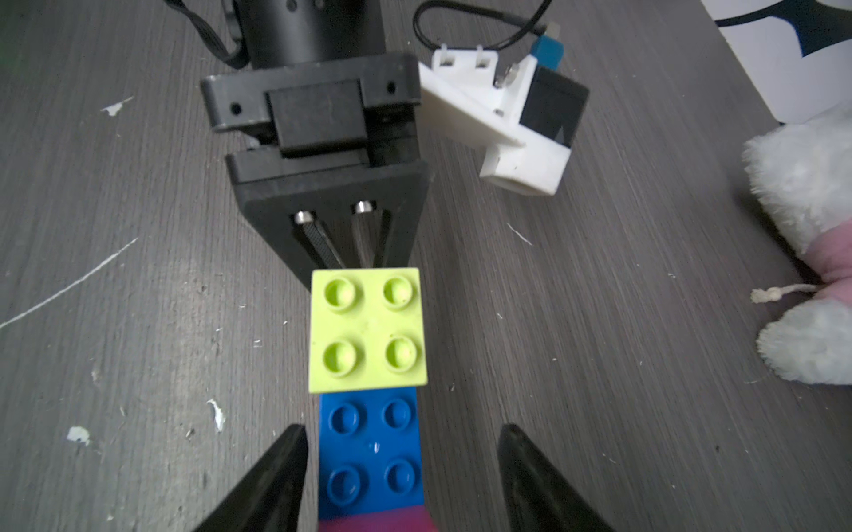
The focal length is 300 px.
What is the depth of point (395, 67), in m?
0.09
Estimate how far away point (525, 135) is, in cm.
13.2
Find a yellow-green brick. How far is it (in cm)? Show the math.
Location: (366, 329)
Endpoints: (310, 332), (423, 329)
Apparent size = sqrt((423 - 310)**2 + (332 - 329)**2) = 113 px
True size ~ 3.2 cm
Depth = focal length * true size / apparent size = 300 * 3.2 / 113 = 8.5 cm
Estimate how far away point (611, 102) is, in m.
0.29
